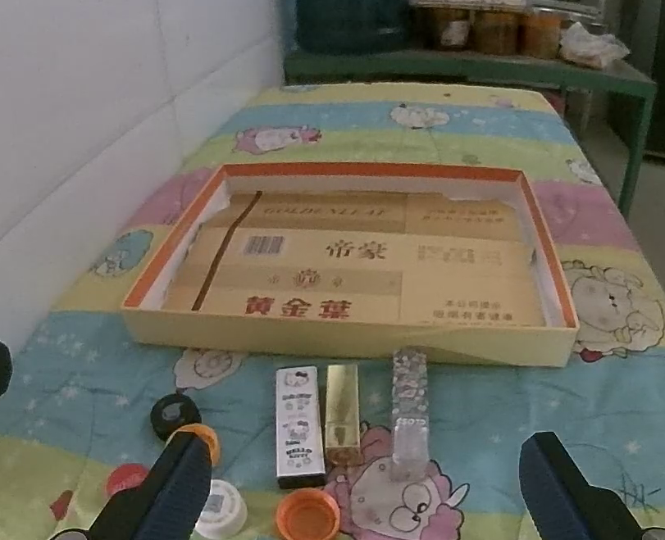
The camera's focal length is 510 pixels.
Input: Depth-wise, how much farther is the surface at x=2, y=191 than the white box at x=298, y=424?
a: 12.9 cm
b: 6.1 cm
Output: b
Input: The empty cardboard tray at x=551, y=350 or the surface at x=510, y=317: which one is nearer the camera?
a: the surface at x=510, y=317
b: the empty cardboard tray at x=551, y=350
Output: b
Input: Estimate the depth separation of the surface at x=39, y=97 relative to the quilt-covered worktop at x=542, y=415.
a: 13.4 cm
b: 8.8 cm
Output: b
